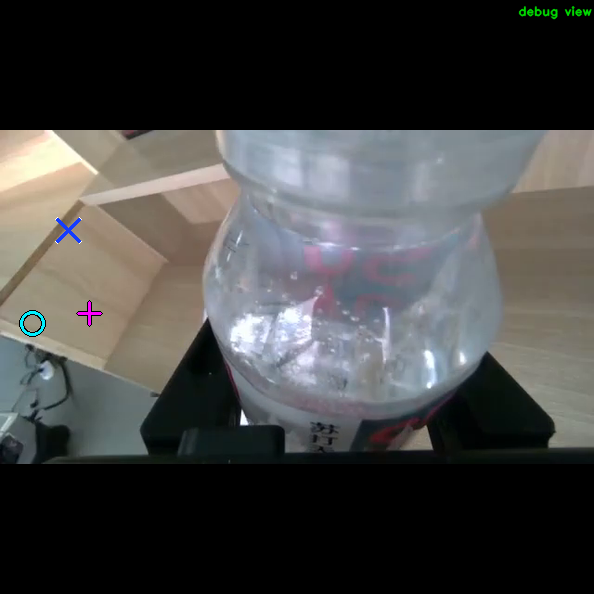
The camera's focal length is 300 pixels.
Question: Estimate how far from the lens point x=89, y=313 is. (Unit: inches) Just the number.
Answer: 28.0

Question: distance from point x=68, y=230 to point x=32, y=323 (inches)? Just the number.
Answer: 8.3

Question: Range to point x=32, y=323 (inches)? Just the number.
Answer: 24.5

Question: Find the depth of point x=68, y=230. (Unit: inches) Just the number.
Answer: 25.8

